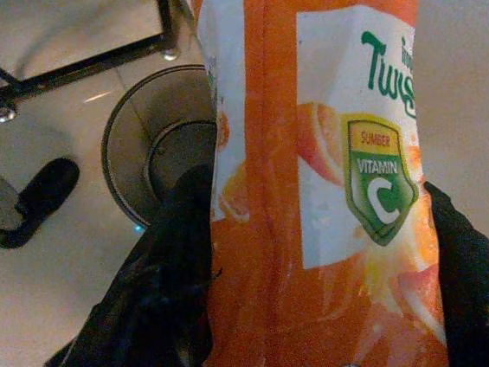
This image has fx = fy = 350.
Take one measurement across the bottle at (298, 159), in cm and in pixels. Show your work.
Actual size ≈ 4.1 cm
Edge pixels: (216, 163), (420, 155)
Size in the image = √((420 − 216)² + (163 − 155)²) = 204 px
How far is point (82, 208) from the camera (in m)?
0.654
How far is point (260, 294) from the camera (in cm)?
6.1
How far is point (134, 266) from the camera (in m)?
0.061
